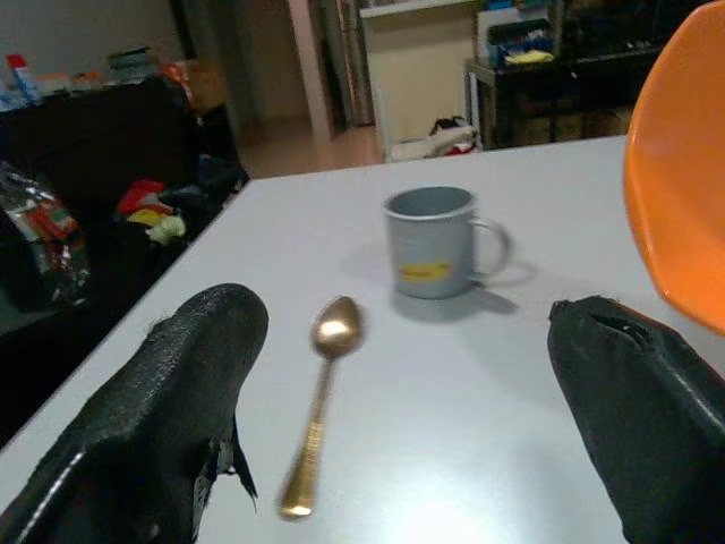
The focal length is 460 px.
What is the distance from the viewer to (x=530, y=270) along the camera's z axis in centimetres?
41.3

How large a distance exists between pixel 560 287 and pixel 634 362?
1.094ft

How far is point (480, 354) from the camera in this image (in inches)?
12.77

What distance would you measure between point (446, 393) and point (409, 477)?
0.07m

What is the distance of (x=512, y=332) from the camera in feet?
1.11

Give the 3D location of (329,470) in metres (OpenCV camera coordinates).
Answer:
(-0.021, 0.110, 0.256)

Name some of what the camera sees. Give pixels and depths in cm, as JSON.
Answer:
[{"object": "spoon", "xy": [317, 398], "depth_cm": 30.8}]

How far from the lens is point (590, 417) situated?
0.09 m

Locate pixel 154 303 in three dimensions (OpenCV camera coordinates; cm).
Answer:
(-22.0, 3.2, 47.6)

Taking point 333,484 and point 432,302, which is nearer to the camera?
point 333,484

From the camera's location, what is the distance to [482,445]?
0.836 feet

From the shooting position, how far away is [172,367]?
66 millimetres

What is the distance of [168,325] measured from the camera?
2.99 inches

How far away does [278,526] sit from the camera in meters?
0.23

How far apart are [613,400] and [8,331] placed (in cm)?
120.4

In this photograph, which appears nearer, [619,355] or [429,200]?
[619,355]

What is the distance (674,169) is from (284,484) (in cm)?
25.9

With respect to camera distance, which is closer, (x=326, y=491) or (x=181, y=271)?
(x=326, y=491)
